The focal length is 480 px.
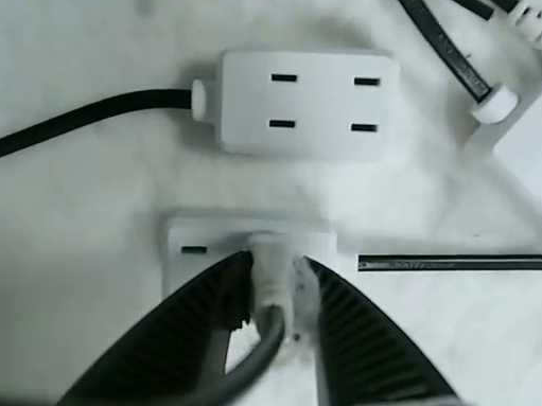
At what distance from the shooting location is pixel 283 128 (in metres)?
0.127

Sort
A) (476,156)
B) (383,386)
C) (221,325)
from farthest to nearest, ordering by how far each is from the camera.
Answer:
(476,156) > (221,325) > (383,386)

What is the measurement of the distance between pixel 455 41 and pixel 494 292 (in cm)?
7.9

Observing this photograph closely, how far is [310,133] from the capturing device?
0.416ft

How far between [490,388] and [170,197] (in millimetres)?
122

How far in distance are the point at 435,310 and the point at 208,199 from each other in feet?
0.265

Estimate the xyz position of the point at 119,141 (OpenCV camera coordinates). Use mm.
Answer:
(-45, -18, 146)

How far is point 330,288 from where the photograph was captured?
119 millimetres

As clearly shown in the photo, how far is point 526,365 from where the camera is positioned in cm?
15.5

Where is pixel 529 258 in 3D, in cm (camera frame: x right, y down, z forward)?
(8.2, 1.7, 14.8)

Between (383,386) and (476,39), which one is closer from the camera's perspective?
(383,386)

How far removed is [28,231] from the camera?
0.493ft

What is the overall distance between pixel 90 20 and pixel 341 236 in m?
0.097

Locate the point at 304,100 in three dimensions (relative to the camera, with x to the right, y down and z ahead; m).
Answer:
(0.009, -0.027, 0.125)

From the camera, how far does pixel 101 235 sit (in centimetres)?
15.0

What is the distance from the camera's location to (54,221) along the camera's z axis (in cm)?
15.0

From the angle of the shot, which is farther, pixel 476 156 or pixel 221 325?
pixel 476 156

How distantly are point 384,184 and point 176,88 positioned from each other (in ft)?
0.226

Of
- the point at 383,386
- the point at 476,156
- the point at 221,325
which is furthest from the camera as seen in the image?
the point at 476,156

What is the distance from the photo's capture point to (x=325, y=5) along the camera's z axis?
140mm

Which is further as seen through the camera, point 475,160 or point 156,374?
point 475,160

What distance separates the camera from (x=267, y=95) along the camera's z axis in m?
0.125

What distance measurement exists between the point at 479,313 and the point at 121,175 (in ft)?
0.399
